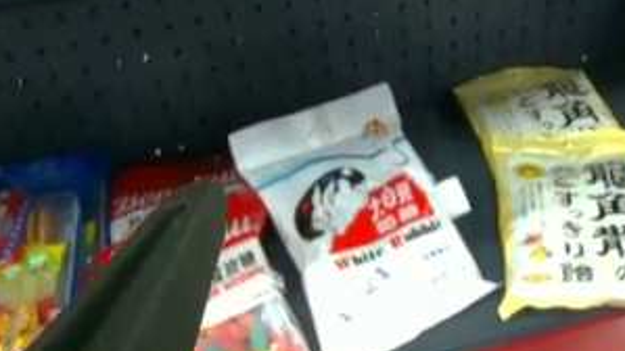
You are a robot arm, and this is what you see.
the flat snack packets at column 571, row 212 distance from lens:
51.5 centimetres.
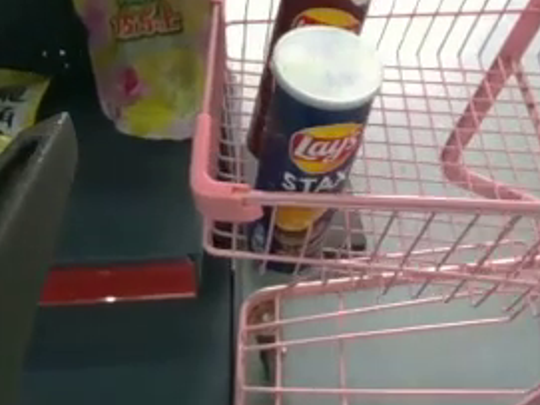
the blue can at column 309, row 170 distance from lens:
43.1 centimetres.
